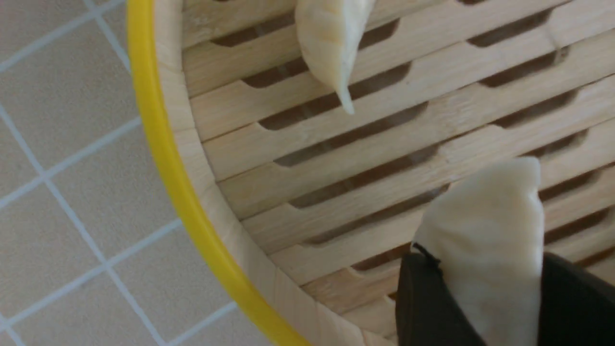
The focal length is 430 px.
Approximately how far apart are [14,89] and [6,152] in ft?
0.08

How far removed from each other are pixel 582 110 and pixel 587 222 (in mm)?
42

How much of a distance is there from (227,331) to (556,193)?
141 mm

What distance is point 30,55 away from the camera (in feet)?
0.54

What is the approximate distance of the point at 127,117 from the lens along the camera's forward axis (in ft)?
0.56

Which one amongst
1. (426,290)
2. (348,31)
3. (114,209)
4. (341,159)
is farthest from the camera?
(114,209)

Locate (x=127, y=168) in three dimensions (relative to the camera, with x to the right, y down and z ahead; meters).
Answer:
(-0.073, -0.004, 0.173)

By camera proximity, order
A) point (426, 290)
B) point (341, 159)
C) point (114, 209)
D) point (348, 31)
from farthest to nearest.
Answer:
point (114, 209), point (341, 159), point (348, 31), point (426, 290)

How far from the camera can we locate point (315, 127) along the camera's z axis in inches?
5.89

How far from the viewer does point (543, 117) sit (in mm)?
158

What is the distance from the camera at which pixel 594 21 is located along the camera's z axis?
15.5 cm

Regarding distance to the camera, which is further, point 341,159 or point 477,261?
point 341,159

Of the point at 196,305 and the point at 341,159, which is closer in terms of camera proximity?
the point at 341,159

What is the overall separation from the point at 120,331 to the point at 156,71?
122 mm

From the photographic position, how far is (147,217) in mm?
176

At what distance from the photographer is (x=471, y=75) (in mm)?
153

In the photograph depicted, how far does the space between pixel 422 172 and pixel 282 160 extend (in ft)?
0.17

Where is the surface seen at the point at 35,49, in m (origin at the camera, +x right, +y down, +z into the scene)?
(-0.105, -0.049, 0.166)

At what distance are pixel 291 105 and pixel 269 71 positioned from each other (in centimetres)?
1.4

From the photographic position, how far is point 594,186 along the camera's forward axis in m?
0.16

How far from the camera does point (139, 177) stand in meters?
0.17

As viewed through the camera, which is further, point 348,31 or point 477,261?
point 348,31

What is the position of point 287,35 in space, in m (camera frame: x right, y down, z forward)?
(-0.008, -0.048, 0.144)
